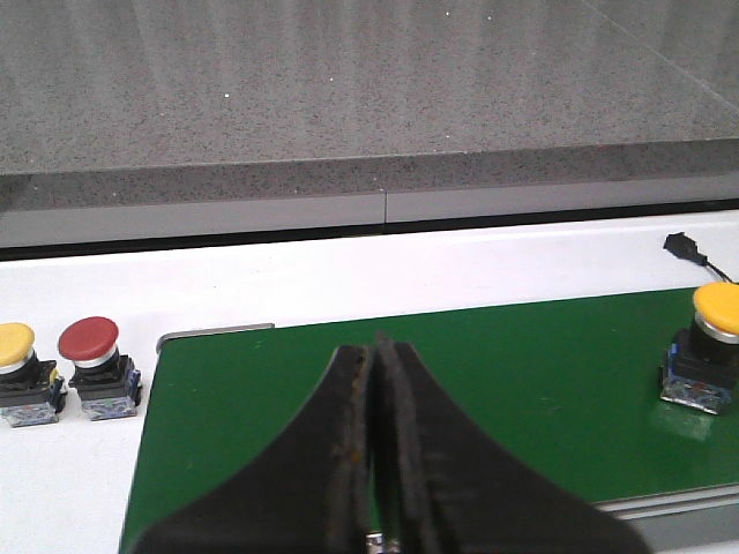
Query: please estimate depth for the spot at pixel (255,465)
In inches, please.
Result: Approximately 2.8 in.
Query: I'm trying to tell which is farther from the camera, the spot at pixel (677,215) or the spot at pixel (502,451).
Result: It's the spot at pixel (677,215).
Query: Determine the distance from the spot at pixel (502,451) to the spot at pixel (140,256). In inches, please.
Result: Straight line: 21.7 in.
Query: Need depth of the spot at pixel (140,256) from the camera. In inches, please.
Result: Around 22.4 in.
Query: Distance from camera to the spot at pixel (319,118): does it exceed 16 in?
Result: yes
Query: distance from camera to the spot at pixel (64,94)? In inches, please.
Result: It's about 25.2 in away.
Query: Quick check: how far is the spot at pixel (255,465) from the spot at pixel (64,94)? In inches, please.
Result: About 27.1 in, straight-line.
